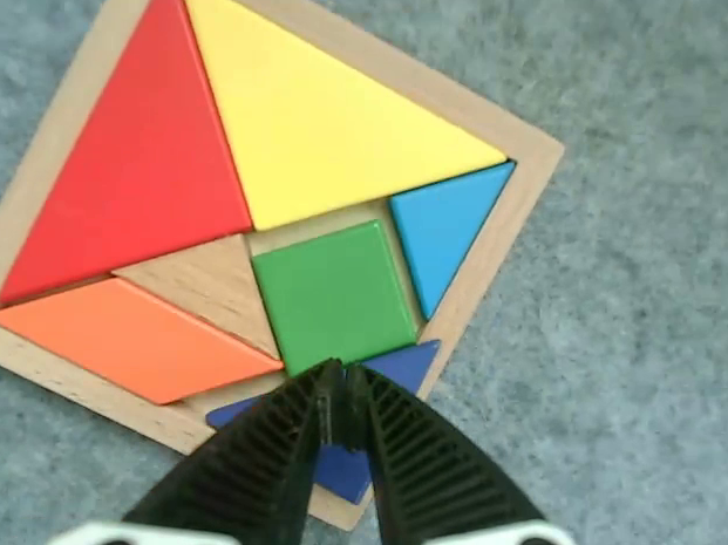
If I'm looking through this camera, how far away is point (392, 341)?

about 14.0 centimeters

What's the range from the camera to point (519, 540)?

about 7.3 centimeters

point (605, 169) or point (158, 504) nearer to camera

point (158, 504)

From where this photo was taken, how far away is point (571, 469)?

about 15.3 centimeters

